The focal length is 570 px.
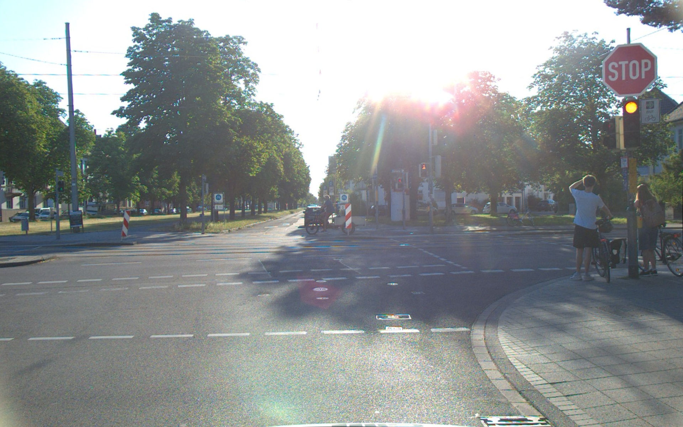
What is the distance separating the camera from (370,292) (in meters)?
10.1

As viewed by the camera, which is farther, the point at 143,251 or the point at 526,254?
the point at 143,251

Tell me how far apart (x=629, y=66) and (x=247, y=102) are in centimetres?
3901

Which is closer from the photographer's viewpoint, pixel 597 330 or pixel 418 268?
pixel 597 330

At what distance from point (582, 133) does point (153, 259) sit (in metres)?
30.6

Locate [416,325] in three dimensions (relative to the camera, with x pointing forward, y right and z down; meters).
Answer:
(7.48, 0.91, 1.43)

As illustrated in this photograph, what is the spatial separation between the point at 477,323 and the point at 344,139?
162 ft

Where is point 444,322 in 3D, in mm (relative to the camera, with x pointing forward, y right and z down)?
(7580, 1291, 1420)

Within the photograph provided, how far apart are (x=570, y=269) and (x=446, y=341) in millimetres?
7182

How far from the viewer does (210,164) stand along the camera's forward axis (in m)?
41.4

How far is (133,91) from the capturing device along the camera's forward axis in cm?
3697

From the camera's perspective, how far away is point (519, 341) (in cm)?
651

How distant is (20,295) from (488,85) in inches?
1142

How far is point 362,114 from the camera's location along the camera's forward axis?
47581 millimetres

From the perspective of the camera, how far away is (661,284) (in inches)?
370

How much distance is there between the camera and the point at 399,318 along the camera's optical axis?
784cm

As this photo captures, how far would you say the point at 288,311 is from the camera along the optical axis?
8416 mm

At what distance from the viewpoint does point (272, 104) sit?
50673mm

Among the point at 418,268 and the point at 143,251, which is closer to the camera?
the point at 418,268

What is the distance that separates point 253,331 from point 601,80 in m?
7.63

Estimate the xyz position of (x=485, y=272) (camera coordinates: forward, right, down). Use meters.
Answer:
(12.28, 2.95, 1.26)

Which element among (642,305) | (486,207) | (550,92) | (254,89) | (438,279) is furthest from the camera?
(486,207)

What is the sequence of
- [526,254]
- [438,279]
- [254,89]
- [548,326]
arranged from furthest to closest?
1. [254,89]
2. [526,254]
3. [438,279]
4. [548,326]
